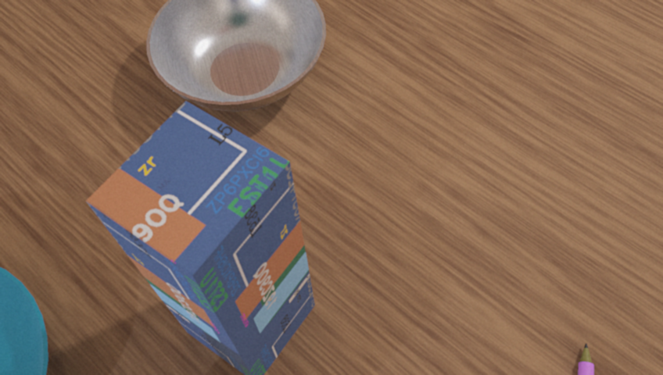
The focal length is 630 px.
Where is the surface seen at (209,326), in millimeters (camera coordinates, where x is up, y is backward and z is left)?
(-82, -368, 72)

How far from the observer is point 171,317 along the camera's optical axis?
47.4cm

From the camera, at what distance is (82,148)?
555 millimetres

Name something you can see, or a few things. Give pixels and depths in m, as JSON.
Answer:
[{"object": "box", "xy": [213, 235], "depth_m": 0.281}, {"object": "bowl", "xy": [235, 49], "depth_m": 0.603}]

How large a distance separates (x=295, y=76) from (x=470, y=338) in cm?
27.2

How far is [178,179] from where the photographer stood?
0.974 ft

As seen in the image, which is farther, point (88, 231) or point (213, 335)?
point (88, 231)

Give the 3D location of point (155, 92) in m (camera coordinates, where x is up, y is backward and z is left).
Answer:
(0.088, -0.585, 0.164)

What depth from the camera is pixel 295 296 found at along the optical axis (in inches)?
16.53

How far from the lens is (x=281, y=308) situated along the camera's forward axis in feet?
1.328

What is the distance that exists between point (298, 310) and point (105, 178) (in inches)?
8.56

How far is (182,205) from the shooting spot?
0.289 metres

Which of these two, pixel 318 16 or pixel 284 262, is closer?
pixel 284 262

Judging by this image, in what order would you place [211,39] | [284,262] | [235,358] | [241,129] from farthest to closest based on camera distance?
[211,39], [241,129], [235,358], [284,262]

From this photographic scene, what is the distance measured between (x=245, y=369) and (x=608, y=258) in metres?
0.287

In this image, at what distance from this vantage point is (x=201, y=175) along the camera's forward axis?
0.976ft

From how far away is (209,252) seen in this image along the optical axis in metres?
0.277

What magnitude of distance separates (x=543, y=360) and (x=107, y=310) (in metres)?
0.325
